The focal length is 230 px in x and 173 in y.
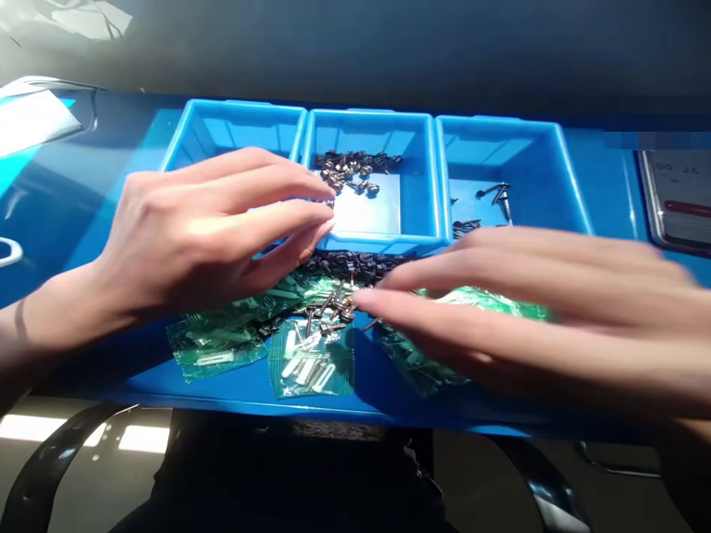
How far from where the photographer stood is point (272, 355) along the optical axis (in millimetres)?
159

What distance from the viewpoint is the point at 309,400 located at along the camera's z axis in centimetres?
15.9

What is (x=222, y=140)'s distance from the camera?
19.8 centimetres

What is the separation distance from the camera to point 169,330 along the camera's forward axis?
0.464 feet

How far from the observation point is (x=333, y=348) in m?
0.172

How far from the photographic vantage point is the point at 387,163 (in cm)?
23.0

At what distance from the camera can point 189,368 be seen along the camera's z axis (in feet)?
0.472

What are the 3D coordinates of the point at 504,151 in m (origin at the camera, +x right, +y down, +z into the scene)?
(0.130, -0.138, 0.245)

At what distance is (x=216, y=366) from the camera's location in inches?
5.85

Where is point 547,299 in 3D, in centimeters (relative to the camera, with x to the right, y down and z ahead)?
(5.6, 1.3, 8.5)

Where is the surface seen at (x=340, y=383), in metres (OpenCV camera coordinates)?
(-0.011, 0.108, 0.166)

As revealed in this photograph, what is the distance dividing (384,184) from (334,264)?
0.114 meters

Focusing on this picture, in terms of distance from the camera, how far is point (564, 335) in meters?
0.079
